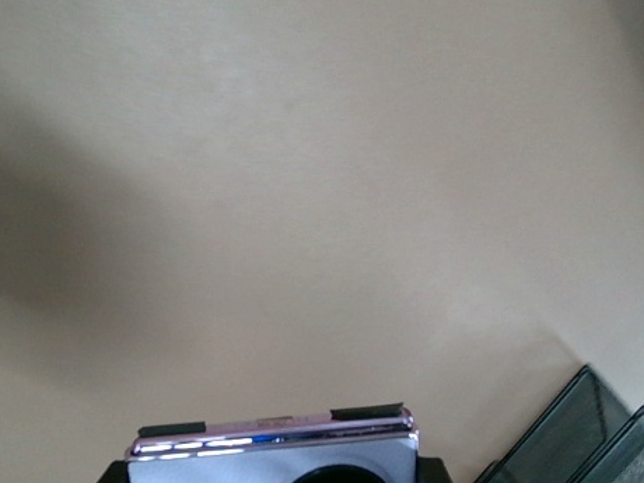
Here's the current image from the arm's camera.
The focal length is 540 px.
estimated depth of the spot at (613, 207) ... 452 mm
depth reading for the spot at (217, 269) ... 312 mm
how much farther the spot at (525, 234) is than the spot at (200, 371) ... 83 mm
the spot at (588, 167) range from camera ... 417 mm
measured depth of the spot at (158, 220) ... 285 mm
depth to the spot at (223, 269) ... 313 mm
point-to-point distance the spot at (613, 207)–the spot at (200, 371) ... 356 mm
